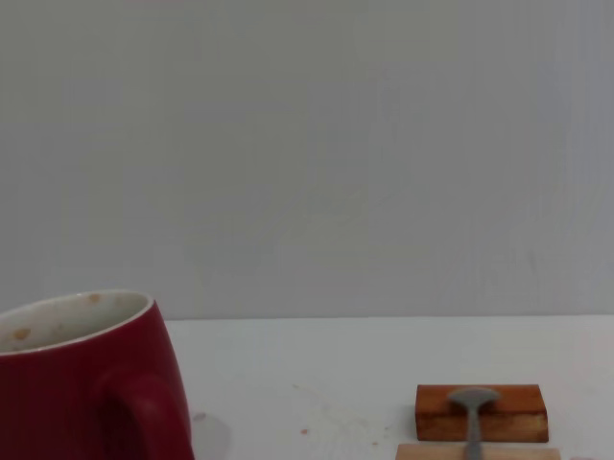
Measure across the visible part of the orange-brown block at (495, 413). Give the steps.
True size ≈ 6.0 cm
Edges: (415, 413), (546, 413)
Size in the image = 546 - 415 = 131 px
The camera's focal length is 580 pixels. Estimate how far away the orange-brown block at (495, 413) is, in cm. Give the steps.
Distance = focal length × true size / size in the image = 580 × 6.0 / 131 = 26.6 cm
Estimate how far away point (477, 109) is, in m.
0.402
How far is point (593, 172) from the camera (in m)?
0.397
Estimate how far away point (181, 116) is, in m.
0.452
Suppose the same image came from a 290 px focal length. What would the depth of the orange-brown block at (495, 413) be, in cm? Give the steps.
Distance = focal length × true size / size in the image = 290 × 6.0 / 131 = 13.3 cm
